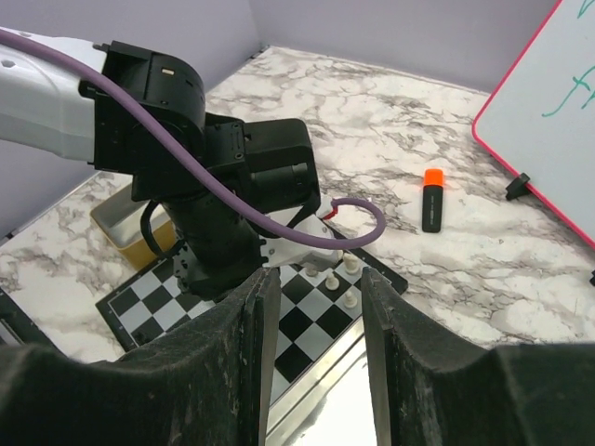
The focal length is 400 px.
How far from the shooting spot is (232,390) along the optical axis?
0.276ft

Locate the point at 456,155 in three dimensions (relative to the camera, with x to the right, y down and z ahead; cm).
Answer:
(24.3, -10.3, 59.5)

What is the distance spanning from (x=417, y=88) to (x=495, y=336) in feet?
1.583

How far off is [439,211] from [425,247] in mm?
55

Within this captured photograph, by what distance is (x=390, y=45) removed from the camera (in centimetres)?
76.2

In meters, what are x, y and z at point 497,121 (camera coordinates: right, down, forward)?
(0.284, -0.144, 0.547)

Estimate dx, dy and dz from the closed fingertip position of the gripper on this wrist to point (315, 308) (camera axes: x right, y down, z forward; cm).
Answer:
(1.3, 7.9, 31.5)

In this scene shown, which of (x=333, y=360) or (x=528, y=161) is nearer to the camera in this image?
(x=333, y=360)

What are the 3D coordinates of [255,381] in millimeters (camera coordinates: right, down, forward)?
(-11, 41, 104)

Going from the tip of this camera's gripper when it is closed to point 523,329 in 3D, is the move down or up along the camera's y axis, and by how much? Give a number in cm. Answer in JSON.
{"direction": "down", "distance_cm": 9.5}

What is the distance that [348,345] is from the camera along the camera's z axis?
431 millimetres

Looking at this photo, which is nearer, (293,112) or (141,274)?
(141,274)

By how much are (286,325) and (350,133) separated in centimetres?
36.2

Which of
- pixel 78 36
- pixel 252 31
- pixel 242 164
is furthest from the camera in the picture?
pixel 252 31

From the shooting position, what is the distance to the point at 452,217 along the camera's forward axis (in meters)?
0.524

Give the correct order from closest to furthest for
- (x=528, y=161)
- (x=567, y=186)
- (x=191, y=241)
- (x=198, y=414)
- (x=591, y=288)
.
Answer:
(x=198, y=414)
(x=191, y=241)
(x=591, y=288)
(x=567, y=186)
(x=528, y=161)

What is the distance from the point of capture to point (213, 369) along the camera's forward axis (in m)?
0.072

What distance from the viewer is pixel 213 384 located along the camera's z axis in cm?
7.2

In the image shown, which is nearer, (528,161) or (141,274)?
(528,161)

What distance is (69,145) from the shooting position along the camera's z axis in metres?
0.252

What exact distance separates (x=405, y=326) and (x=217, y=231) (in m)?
0.268

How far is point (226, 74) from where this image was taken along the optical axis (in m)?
0.955

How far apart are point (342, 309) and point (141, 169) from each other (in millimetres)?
275

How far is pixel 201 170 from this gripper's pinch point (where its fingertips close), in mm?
136

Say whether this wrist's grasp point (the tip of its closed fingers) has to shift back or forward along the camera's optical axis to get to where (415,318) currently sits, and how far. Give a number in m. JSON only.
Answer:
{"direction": "back", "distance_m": 0.056}

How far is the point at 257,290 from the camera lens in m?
0.117

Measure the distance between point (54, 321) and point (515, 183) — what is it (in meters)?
0.629
